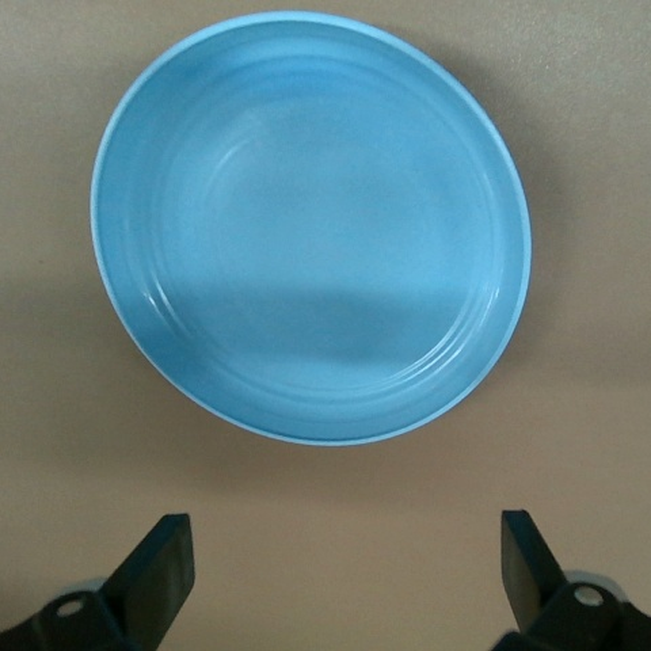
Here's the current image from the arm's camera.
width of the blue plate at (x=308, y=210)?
It's about 7.6 in across.

